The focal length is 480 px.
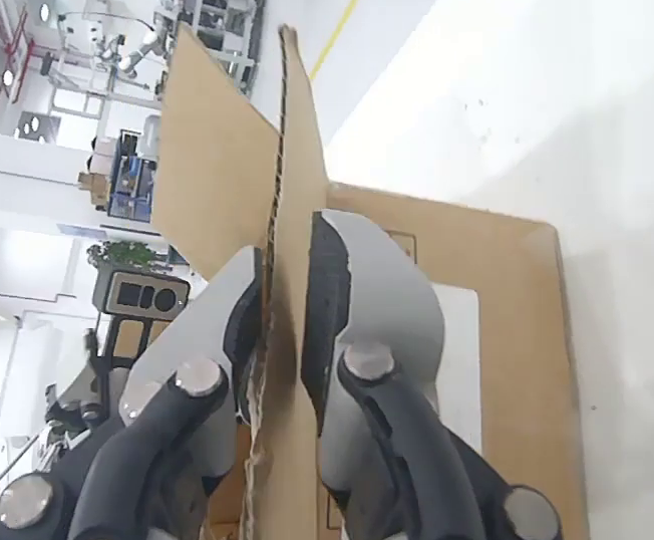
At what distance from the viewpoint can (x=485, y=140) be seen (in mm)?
375

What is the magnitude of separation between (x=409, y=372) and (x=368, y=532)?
1.13 inches

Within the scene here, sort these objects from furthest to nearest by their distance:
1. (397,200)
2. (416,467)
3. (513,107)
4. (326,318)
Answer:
(513,107) > (397,200) > (326,318) > (416,467)

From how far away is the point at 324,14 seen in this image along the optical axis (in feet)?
9.61

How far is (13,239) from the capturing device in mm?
6209

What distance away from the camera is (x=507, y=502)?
71 mm

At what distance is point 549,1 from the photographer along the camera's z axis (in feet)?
1.07

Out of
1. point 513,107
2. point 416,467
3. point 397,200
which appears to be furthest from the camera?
point 513,107

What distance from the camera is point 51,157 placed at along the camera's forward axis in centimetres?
411.1

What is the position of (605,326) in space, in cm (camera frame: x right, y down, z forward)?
(14.6, 3.0, 26.0)

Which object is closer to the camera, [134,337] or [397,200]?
[397,200]

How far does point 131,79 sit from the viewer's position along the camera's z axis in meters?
6.27

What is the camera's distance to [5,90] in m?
6.01

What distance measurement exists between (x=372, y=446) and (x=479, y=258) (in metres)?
0.20

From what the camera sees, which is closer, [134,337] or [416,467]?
[416,467]

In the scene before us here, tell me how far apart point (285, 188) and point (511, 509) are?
87mm

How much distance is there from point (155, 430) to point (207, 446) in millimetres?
10

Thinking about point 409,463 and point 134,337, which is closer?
point 409,463

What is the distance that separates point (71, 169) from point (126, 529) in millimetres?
4788

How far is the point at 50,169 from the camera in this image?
13.432ft

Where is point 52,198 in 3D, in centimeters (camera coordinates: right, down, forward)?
(-248.9, -63.6, 412.5)

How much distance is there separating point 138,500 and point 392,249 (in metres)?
0.07

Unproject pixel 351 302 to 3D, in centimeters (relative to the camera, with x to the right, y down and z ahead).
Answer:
(0.4, 0.7, 9.8)
